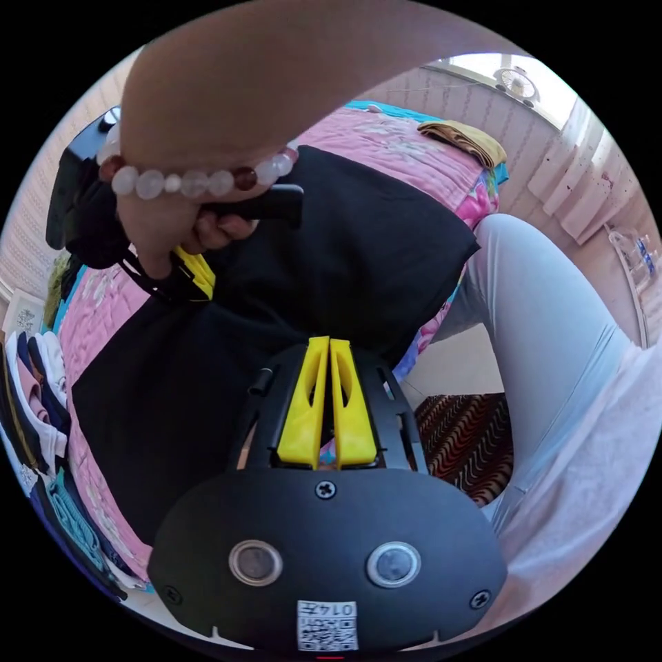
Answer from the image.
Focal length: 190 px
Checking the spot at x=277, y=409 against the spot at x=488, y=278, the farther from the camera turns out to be the spot at x=488, y=278.
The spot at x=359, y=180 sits 226 mm from the camera.
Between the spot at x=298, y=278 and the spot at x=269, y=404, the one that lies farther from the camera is the spot at x=298, y=278.
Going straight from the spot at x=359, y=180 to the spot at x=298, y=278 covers 184 mm.
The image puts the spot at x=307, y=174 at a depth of 225 mm.
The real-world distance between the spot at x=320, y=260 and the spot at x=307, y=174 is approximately 160 mm.
